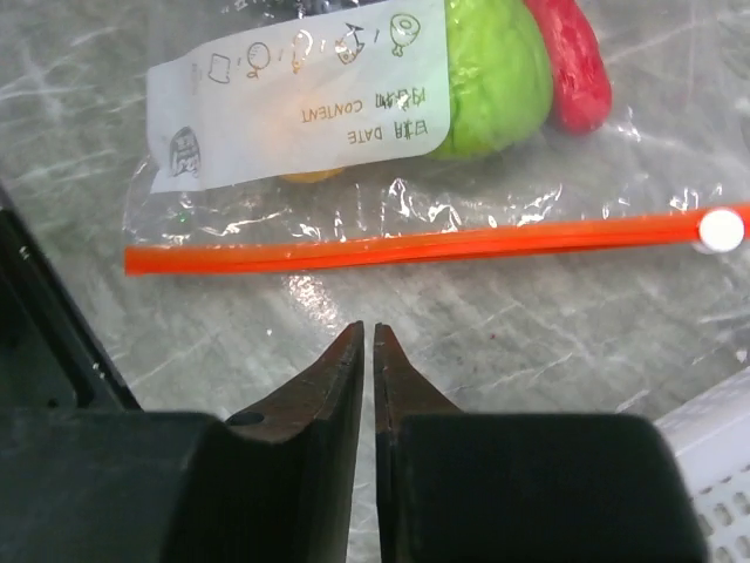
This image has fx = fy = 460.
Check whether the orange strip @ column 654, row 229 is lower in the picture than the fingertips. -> No
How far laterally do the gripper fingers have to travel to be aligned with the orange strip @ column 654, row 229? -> Right 0.105 m
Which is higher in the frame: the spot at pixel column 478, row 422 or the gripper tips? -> The gripper tips
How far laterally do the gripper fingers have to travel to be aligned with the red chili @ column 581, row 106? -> Right 0.086 m
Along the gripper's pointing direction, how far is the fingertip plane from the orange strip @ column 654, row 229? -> Approx. 0.043 m
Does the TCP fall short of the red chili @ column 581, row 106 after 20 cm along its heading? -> No
